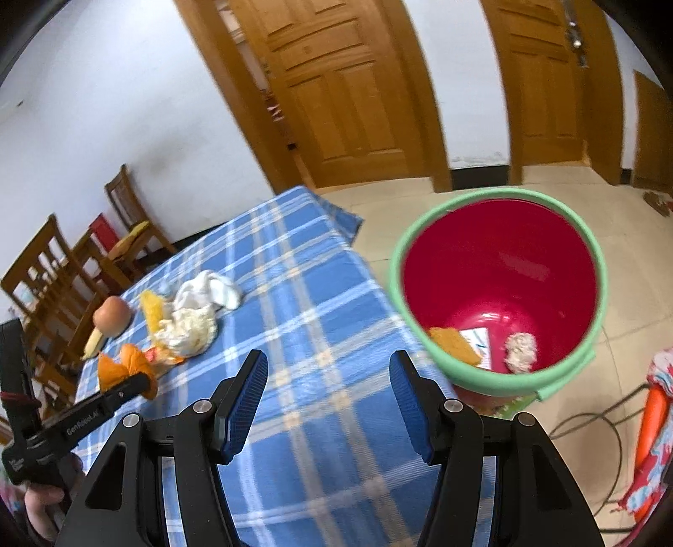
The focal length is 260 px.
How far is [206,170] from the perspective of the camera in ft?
4.361

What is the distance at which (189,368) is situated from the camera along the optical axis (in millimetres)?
233

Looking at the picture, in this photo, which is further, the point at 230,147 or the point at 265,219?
the point at 230,147

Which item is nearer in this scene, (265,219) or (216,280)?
(216,280)

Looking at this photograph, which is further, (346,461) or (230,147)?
(230,147)

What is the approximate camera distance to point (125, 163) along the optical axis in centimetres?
125.3

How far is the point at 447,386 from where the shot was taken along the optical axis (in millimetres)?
148

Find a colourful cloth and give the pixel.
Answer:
(641, 492)

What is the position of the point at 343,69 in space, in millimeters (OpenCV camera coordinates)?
(66, -1173, 1030)

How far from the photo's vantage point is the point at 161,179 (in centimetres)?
137.5

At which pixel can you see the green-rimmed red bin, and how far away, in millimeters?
(501, 290), 373 millimeters

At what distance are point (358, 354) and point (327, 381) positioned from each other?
0.098 ft

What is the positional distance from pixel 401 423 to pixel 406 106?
1.459 meters

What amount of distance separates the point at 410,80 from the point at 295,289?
1.235m

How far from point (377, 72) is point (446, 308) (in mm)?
1295

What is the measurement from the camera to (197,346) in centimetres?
23.2

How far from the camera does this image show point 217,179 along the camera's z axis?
1.373m

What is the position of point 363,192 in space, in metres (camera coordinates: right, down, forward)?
(0.197, -0.584, 1.500)

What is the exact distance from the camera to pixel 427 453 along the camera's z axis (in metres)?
0.062
